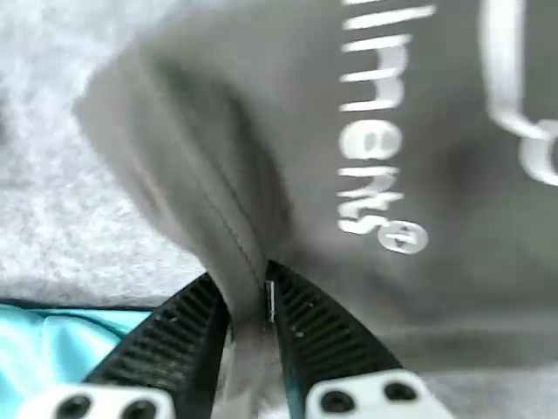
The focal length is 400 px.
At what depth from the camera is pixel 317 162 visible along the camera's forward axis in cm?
13.2

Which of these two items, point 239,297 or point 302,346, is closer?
point 302,346

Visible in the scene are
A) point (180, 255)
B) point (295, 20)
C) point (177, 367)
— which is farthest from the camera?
point (180, 255)

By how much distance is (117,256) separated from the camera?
0.155m

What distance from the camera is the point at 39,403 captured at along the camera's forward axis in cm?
7.1

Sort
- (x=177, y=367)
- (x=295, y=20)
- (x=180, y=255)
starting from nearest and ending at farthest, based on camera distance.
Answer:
(x=177, y=367) < (x=295, y=20) < (x=180, y=255)

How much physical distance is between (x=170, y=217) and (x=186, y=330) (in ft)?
0.162

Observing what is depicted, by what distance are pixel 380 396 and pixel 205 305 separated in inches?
1.88

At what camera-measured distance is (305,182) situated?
0.135 meters

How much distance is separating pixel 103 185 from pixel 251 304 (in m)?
0.067

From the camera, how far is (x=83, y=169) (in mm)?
137

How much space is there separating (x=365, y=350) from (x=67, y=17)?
0.397ft

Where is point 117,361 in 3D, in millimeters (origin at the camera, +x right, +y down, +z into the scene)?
(-32, 33, 84)

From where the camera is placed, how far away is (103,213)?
14.5cm

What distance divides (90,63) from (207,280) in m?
0.075

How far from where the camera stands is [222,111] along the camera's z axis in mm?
130

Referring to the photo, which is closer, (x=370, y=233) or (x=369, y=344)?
(x=369, y=344)

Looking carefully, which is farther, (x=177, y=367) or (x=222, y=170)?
(x=222, y=170)

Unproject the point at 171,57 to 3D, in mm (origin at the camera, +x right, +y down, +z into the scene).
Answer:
(-30, -45, 122)

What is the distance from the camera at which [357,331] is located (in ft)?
0.303

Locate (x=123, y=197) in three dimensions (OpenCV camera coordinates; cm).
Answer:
(-5.2, -0.2, 14.1)

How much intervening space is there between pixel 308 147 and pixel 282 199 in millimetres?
21

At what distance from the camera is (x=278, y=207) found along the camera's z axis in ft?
0.459
